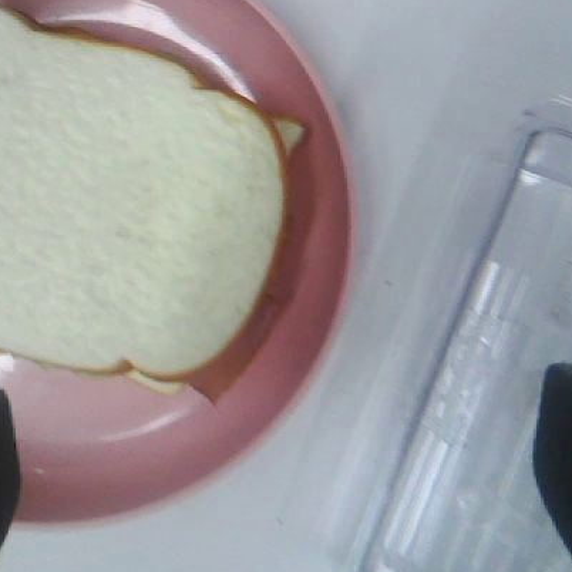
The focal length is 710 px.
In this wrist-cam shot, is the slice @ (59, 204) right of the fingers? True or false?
false
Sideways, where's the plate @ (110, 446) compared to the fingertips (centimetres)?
Approximately 5.5 centimetres to the left.
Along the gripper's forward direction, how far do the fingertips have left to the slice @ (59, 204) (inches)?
I'd say 5.3 inches.
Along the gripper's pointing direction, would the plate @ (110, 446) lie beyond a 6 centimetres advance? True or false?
true
